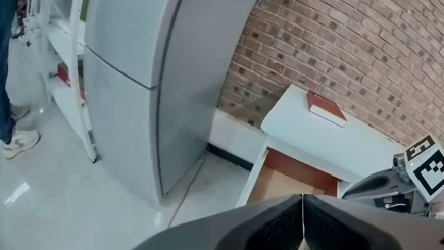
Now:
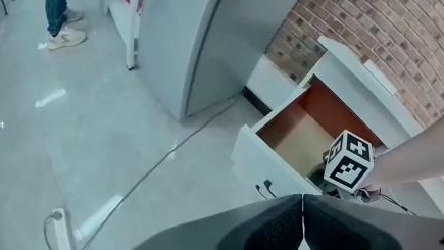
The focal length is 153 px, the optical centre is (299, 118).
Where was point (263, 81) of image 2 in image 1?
[224, 133]
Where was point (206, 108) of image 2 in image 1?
[179, 179]
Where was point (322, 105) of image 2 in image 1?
[284, 162]
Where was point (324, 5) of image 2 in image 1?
[260, 50]
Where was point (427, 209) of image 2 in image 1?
hidden
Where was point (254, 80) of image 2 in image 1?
[215, 134]
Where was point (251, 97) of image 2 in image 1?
[217, 151]
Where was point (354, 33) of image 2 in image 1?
[295, 69]
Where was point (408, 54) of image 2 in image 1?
[348, 74]
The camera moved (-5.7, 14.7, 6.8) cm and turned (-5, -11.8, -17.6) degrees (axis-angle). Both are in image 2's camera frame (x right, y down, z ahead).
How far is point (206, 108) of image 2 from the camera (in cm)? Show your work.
Same point in image 1: (179, 179)
Lens distortion: too large to triangulate
Estimated depth ≈ 87.0 cm
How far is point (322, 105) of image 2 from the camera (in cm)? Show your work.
Same point in image 1: (284, 162)
Lens distortion: small
With the camera's turn undone = (284, 162) rotated by (5, 11.8, 17.6) degrees = (305, 146)
Parallax in y = 146 - 105 = 41 px
Pixels from centre = 146 - 118 = 28 px
Depth = (focal length * move down - pixels from centre * move ahead) / parallax = (153 * 14.7 - 28 * 6.8) / 41 = (2249.1 - 190.4) / 41 = 2058.7 / 41 = 50.2 cm
